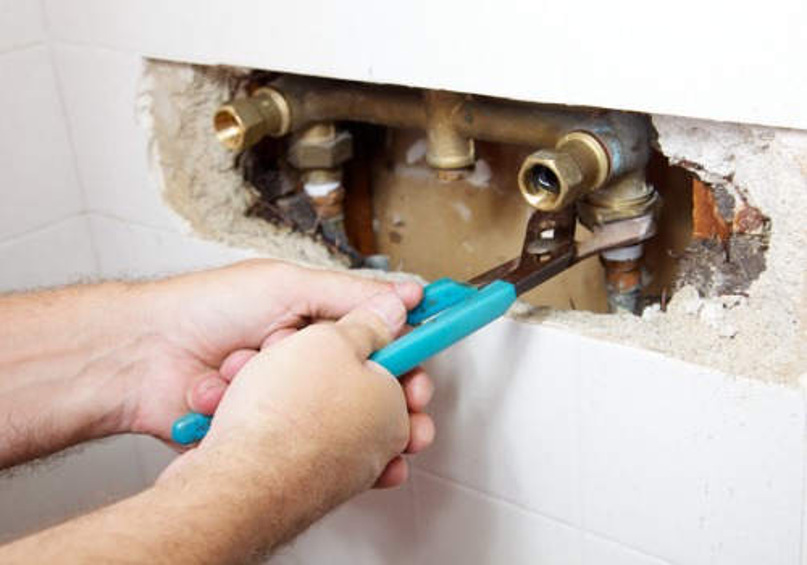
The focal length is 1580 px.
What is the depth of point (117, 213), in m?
0.929
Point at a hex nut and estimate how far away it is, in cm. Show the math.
Position in the image: (562, 176)
Edge pixels: (523, 194), (578, 163)
Size in the image = √((578 − 523)² + (194 − 163)²) = 63 px
True size ≈ 2.7 cm
Distance = focal length × true size / size in the image = 1580 × 2.7 / 63 = 67.7 cm
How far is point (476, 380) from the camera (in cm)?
76.2
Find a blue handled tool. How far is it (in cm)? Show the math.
Position in the image: (481, 294)
Edge pixels: (176, 439), (651, 217)
Size in the image = √((651 − 176)² + (439 − 217)²) = 524 px
True size ≈ 23.3 cm
Distance = focal length × true size / size in the image = 1580 × 23.3 / 524 = 70.3 cm
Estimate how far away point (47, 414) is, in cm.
75.6
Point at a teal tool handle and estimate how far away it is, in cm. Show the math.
Position in the image: (413, 347)
Edge pixels: (171, 438), (514, 289)
Size in the image = √((514 − 171)² + (438 − 289)²) = 374 px
True size ≈ 15.9 cm
Distance = focal length × true size / size in the image = 1580 × 15.9 / 374 = 67.2 cm
